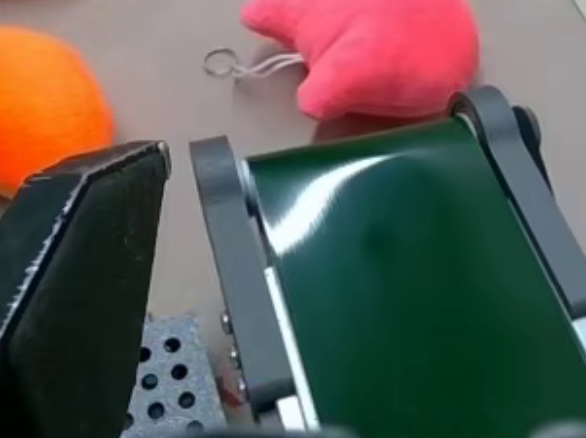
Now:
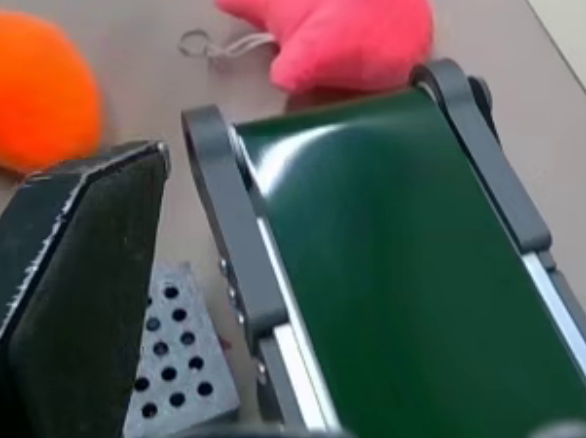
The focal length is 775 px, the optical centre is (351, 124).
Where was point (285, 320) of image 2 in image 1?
[289, 390]
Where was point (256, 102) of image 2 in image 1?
[280, 129]
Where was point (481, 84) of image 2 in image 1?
[529, 115]
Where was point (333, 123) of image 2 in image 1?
[360, 156]
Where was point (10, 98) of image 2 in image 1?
[12, 123]
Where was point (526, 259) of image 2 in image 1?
[576, 323]
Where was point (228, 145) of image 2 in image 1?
[238, 181]
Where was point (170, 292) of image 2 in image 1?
[171, 345]
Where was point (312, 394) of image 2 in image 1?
out of view
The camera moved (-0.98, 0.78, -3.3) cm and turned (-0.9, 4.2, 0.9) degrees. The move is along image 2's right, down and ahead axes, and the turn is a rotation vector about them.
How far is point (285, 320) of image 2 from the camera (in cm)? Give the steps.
In image 1: (289, 390)
Lens distortion: small
With the camera's turn undone = (289, 390) rotated by (0.9, -4.2, -0.9) degrees = (236, 380)
Disparity in y = 380 - 320 = 60 px
Pixels from centre = 380 - 124 = 256 px
Depth = (focal length * move down - pixels from centre * move ahead) / disparity = (775 * 0.78 - 256 * (-3.3)) / 60 = (604.5 - (-844.8)) / 60 = 1449.3 / 60 = 24.2 cm
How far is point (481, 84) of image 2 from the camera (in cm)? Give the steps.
In image 1: (529, 115)
Lens distortion: small
With the camera's turn undone = (529, 115) rotated by (0.9, -4.2, -0.9) degrees = (470, 101)
Disparity in y = 101 - 84 = 17 px
Pixels from centre = 101 - 124 = -23 px
Depth = (focal length * move down - pixels from centre * move ahead) / disparity = (775 * 0.78 - (-23) * (-3.3)) / 17 = (604.5 - 75.9) / 17 = 528.6 / 17 = 31.1 cm
